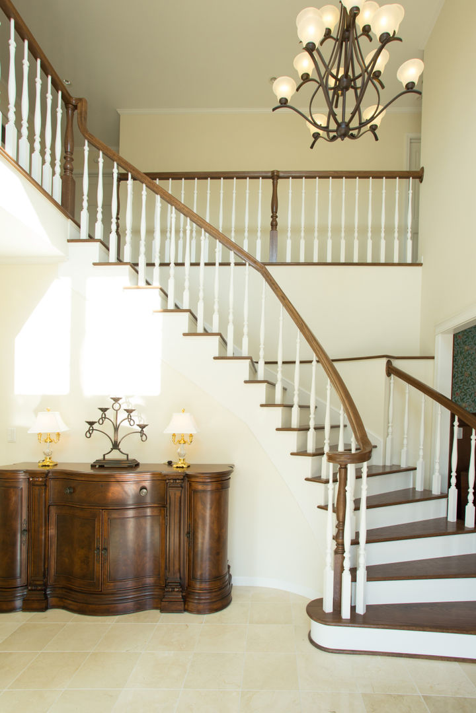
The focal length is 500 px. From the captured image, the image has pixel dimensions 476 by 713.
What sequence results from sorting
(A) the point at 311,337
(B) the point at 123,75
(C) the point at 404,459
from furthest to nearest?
(B) the point at 123,75 > (C) the point at 404,459 > (A) the point at 311,337

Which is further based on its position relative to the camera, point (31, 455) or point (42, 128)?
point (42, 128)

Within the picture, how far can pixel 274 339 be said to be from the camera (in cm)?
524

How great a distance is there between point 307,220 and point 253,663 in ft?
16.5

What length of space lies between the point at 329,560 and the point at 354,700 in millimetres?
723

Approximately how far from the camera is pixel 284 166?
6543 mm

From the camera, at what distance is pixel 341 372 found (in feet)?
15.5

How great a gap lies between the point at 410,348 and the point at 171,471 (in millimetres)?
2870

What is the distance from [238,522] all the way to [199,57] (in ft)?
16.5

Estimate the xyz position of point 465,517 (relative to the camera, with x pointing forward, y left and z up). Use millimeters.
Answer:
(3557, -1623, -1147)

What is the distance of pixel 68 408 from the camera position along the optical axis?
402cm

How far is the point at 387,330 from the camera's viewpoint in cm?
516

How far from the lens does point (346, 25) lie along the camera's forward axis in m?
3.09

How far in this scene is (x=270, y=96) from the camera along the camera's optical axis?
251 inches

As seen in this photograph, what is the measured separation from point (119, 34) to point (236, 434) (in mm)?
4534

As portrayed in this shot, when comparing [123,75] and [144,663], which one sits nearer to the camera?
[144,663]

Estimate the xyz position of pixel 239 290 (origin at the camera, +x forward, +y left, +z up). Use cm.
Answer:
(524, -2, 69)

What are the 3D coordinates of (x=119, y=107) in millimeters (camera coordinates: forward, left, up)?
(6652, 1573, 3318)

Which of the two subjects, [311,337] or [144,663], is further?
[311,337]

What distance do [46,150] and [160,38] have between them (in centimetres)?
262

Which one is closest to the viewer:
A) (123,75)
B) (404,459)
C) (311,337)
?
(311,337)

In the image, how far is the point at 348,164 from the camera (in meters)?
6.48

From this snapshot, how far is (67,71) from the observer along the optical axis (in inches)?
241
